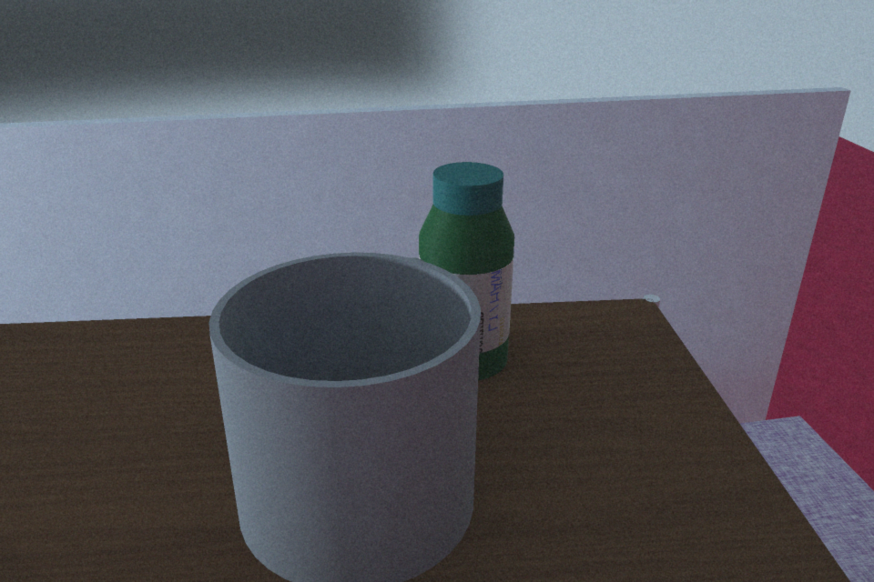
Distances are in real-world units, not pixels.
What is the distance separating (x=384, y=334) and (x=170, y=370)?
4.80 inches

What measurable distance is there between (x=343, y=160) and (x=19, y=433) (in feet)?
2.36

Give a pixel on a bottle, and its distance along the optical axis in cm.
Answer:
(474, 248), 32.0 cm

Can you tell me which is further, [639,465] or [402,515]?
[639,465]

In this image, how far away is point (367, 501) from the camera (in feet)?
0.75

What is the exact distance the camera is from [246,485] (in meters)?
0.24

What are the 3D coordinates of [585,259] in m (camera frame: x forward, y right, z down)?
(1.135, 0.220, -0.046)

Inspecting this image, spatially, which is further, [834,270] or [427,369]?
[834,270]

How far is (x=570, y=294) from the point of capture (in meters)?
1.16

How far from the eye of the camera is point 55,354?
369 millimetres

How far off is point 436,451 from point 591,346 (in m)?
0.17

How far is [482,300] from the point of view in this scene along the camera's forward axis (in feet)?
1.09

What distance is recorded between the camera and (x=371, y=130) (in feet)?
3.23

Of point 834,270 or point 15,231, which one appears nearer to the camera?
point 15,231

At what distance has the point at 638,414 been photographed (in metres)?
0.33

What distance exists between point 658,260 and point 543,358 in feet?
2.77

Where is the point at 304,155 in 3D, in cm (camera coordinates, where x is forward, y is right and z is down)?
(98.3, -17.0, -17.3)

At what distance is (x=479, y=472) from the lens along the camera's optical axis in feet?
0.97
